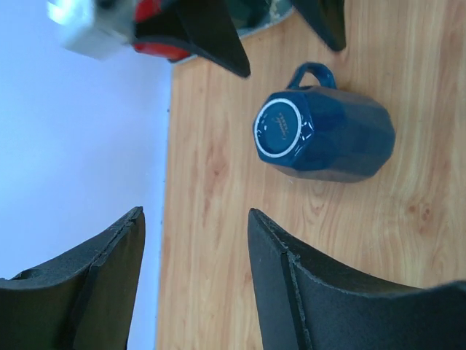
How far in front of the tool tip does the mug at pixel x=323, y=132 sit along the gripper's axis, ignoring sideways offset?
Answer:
around 0.091 metres
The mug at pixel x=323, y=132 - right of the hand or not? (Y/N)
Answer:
Y
